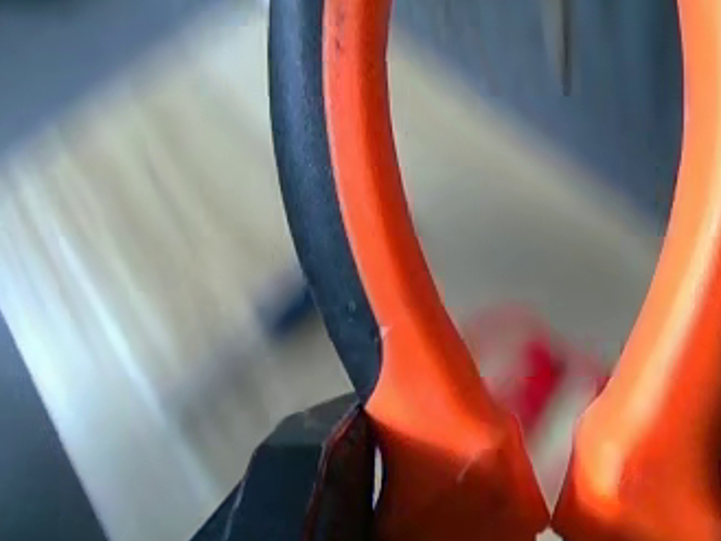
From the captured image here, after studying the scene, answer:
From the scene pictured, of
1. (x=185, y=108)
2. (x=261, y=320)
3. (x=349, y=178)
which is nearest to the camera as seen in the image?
(x=349, y=178)

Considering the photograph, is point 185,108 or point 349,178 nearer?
point 349,178

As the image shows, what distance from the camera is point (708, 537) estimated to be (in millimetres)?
82

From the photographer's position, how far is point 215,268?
18.41 inches

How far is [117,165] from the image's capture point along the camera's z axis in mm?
552

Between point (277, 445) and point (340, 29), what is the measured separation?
0.041 metres

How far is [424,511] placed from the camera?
0.085m

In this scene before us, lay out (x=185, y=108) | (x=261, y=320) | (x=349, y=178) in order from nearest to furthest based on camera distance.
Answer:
1. (x=349, y=178)
2. (x=261, y=320)
3. (x=185, y=108)

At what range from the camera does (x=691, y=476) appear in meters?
0.082

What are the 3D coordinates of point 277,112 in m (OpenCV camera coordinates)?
(-0.008, -0.016, 0.089)

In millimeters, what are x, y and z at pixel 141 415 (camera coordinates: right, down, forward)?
(-105, 70, 427)

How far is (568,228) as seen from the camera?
40.0 centimetres

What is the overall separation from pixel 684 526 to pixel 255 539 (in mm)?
44

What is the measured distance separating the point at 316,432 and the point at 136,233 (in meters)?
0.444

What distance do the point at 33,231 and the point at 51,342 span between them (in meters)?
0.095

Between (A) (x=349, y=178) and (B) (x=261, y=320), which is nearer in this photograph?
(A) (x=349, y=178)

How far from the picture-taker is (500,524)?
0.085m

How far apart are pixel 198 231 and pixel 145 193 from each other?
5.6 cm

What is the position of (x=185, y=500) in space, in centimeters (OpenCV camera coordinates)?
(-7.7, 10.3, 38.8)

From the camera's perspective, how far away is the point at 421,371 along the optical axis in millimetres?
85

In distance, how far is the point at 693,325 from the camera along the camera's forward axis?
0.082m

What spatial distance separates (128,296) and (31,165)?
0.521ft
